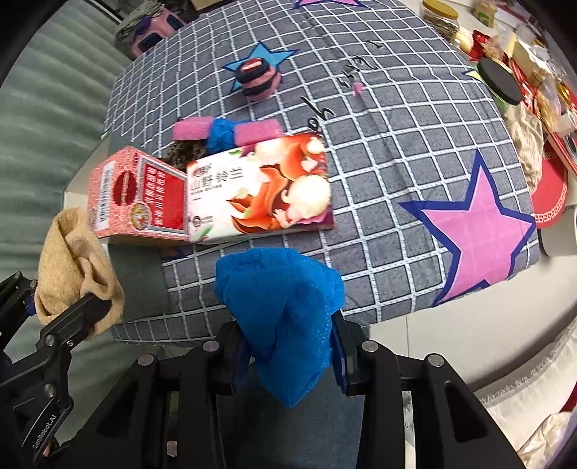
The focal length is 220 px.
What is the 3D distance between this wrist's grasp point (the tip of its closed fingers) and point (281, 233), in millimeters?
121

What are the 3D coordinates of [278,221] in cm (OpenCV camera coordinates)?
(-1.0, -2.3, 19.8)

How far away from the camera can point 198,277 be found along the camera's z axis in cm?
28.2

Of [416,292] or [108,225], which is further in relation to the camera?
[416,292]

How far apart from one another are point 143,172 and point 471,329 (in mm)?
1115

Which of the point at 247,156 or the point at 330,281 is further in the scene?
the point at 247,156

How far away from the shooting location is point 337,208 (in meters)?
0.25

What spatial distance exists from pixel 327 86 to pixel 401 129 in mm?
120

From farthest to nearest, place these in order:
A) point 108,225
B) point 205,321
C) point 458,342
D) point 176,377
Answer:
point 458,342
point 205,321
point 108,225
point 176,377

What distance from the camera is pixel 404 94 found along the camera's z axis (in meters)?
0.23

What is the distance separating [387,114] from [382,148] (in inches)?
2.17

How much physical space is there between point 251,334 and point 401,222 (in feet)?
0.69

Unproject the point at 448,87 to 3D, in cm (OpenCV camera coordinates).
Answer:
(24.3, -24.5, 20.9)

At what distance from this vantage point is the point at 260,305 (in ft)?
0.28

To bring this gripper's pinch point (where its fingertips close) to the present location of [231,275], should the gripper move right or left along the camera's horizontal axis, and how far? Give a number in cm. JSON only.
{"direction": "left", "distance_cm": 2.9}

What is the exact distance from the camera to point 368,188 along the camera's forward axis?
0.789ft

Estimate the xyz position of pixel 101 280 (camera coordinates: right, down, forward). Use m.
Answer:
(-0.097, 0.018, 0.082)

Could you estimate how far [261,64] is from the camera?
0.21m

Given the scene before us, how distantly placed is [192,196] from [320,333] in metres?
0.20

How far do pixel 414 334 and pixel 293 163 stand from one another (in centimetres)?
83.4

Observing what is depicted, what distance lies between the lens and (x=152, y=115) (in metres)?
0.32

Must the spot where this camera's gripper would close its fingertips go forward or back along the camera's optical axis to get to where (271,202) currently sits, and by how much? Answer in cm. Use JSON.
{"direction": "forward", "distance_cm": 6.8}

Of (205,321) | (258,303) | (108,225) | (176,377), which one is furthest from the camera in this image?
(205,321)

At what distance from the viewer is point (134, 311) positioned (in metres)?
0.22

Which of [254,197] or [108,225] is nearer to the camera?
[108,225]

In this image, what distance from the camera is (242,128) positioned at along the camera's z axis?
0.666 feet

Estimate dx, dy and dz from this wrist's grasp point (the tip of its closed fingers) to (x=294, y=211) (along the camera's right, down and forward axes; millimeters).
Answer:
(2, -68, 65)
